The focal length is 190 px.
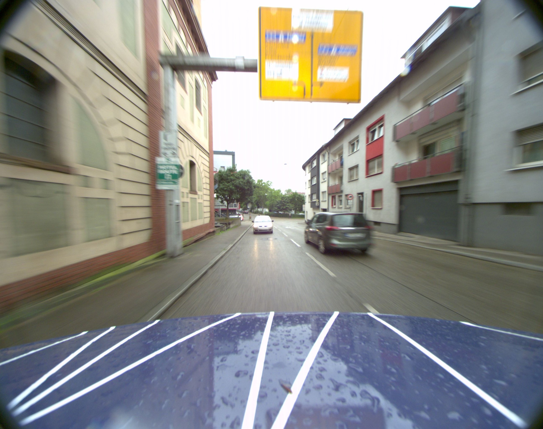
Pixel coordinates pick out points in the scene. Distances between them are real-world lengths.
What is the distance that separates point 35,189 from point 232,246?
7464 millimetres

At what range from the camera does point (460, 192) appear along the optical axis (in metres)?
8.80

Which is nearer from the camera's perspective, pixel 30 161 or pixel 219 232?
pixel 30 161

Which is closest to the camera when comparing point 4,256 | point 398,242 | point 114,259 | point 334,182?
point 4,256

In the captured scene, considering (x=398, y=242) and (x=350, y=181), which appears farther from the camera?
(x=350, y=181)

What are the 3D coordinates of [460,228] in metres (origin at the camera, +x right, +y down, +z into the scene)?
(8.78, 0.56, 8.92)

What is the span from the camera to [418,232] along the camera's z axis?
38.3 ft

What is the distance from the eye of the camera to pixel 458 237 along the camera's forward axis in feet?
30.5

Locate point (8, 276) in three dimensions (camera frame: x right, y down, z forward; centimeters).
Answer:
(-390, 88, 282)

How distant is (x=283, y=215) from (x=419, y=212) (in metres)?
60.3

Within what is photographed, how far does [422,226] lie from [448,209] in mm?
1872

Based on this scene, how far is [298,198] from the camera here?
71.4m

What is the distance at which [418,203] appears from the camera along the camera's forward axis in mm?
11743

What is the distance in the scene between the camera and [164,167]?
20.4 ft

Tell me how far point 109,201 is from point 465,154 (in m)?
13.4

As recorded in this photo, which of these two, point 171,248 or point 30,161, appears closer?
point 30,161

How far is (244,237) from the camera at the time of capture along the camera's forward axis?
1500cm

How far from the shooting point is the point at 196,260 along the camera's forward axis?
696 cm

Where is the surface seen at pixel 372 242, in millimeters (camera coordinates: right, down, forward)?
(2981, 787, 5712)

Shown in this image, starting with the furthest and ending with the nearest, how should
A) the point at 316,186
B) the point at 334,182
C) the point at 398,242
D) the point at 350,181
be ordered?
the point at 316,186 → the point at 334,182 → the point at 350,181 → the point at 398,242

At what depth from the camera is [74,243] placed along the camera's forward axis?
12.4 feet

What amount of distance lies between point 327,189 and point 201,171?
1953cm

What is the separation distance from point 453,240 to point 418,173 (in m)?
3.97
